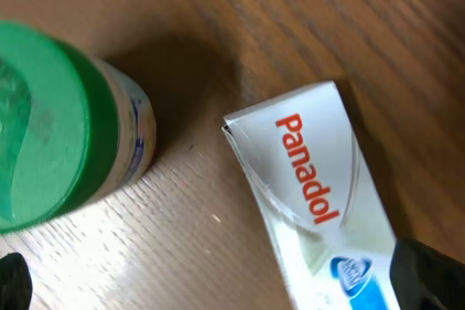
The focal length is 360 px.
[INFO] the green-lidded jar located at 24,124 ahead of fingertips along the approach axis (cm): 2.8
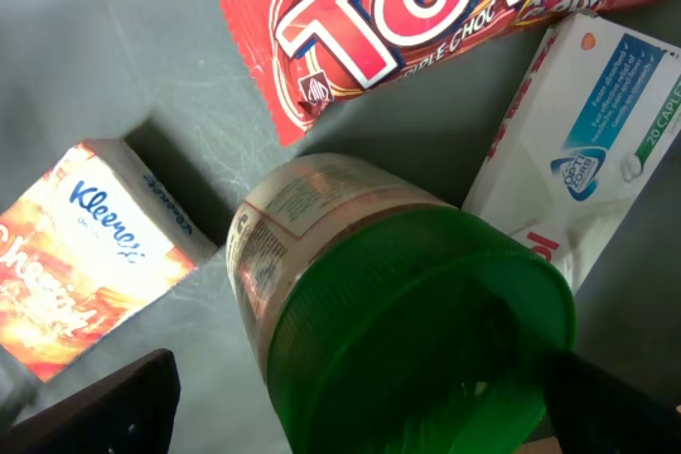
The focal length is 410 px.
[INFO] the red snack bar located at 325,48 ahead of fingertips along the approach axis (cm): 5.8
